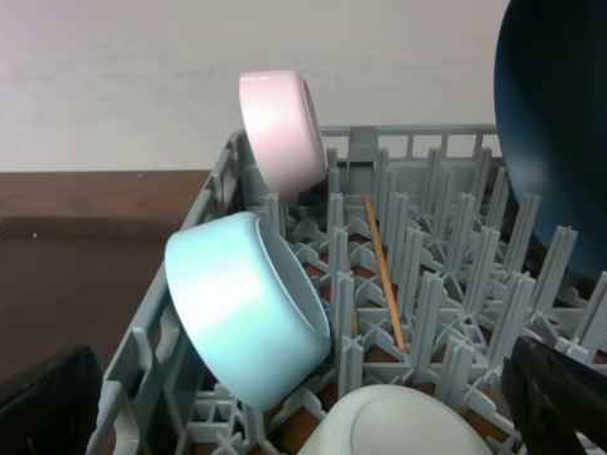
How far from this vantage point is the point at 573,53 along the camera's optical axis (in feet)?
0.983

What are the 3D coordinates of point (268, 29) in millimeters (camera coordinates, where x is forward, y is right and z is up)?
(521, -44, 253)

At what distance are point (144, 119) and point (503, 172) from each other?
1.552ft

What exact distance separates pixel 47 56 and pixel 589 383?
672mm

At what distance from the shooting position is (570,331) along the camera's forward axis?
1.028 ft

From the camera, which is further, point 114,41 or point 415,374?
point 114,41

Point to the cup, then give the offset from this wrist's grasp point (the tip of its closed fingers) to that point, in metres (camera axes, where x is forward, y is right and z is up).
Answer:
(401,422), offset (0.030, 0.032, -0.025)

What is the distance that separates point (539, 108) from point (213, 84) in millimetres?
397

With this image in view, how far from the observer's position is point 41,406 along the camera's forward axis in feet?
0.232

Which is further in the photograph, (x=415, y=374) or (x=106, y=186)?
(x=106, y=186)

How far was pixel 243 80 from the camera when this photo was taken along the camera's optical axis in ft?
1.084

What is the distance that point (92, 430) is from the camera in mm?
91

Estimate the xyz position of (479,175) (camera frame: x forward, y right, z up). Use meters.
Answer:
(0.451, 0.193, 0.057)

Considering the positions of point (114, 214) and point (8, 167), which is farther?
point (8, 167)

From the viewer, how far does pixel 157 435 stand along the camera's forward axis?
213 millimetres

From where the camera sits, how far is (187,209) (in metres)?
0.515

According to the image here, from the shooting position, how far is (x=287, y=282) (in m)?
0.240

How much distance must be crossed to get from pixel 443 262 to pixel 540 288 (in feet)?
0.297
